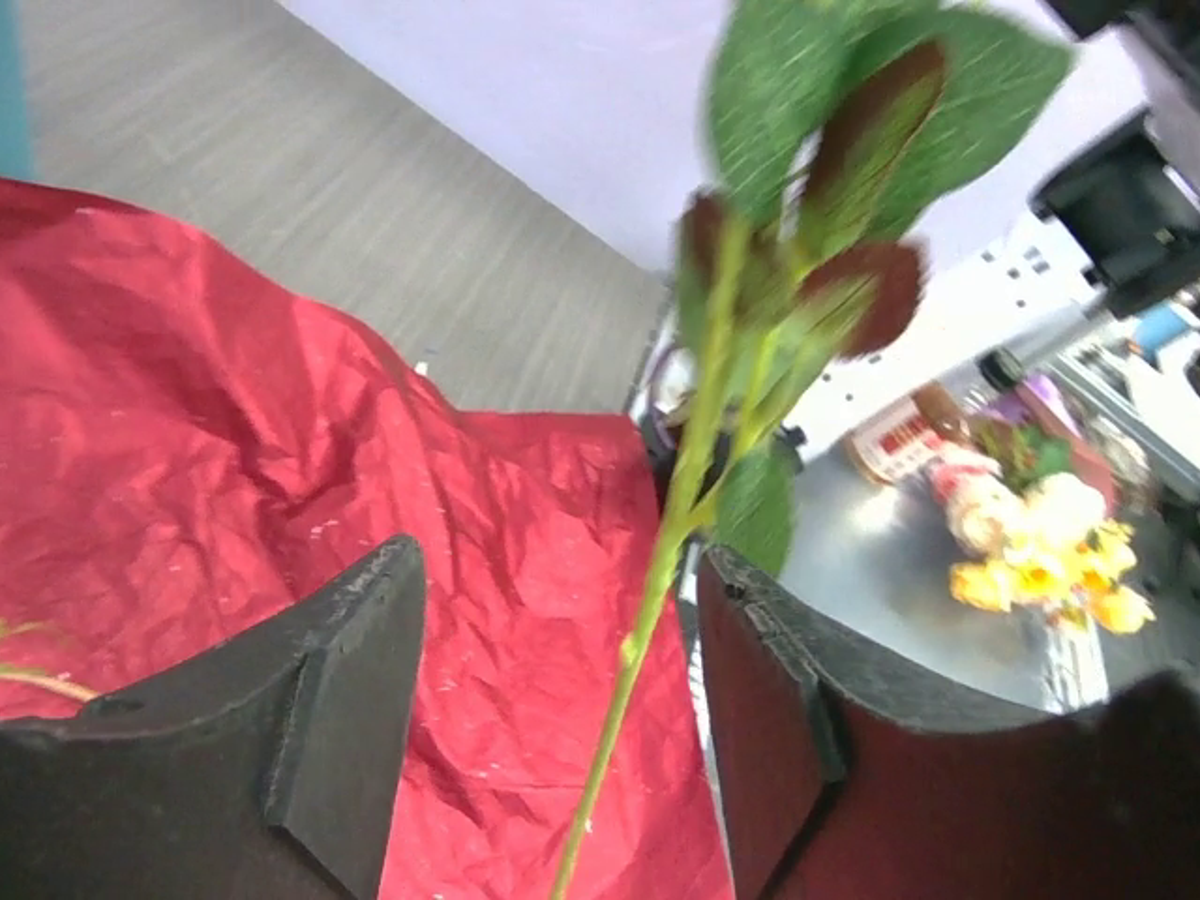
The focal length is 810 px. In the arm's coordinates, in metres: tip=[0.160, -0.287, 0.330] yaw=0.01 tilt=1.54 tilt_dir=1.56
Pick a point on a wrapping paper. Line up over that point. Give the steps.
Wrapping paper: at (104, 445)
Where the gripper would land: (233, 863)
Error right in the picture ≈ -0.113 m
Error up in the picture ≈ 0.182 m
Picture right, in the arm's axes = (cos(yaw), sin(yaw)) = (cos(0.01), sin(0.01)) = (1.000, 0.010)
Picture up, in the arm's axes = (-sin(yaw), cos(yaw)) = (-0.010, 1.000)
Move = error right · picture right + error up · picture up = -0.113 · (1.000, 0.010) + 0.182 · (-0.010, 1.000) = (-0.115, 0.181) m
Goal = tip + move = (0.160, -0.287) + (-0.115, 0.181) = (0.045, -0.106) m
Length of the move = √((-0.115)² + 0.181²) = 0.214 m
Already lined up (within 0.02 m)? 0.214 ≥ 0.02, so no
